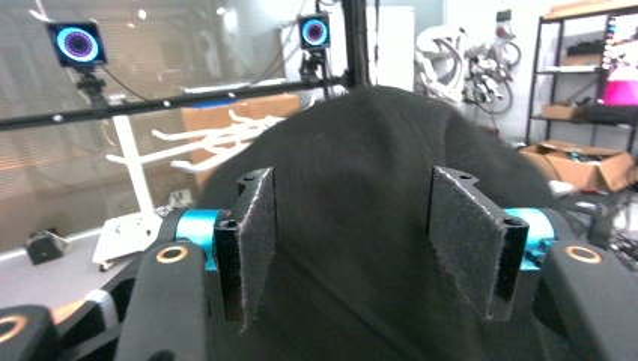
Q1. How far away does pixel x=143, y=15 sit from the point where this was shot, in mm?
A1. Close to 2417 mm.

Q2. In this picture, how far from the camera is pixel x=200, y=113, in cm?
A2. About 203 cm from the camera.

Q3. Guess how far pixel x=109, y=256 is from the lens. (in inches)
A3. Pixel x=109, y=256 sits about 83 in away.

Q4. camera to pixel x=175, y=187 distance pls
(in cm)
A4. I'd say 288 cm.

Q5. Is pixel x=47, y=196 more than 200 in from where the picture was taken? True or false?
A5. False.

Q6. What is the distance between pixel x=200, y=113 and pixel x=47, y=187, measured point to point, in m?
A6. roughly 1.54 m

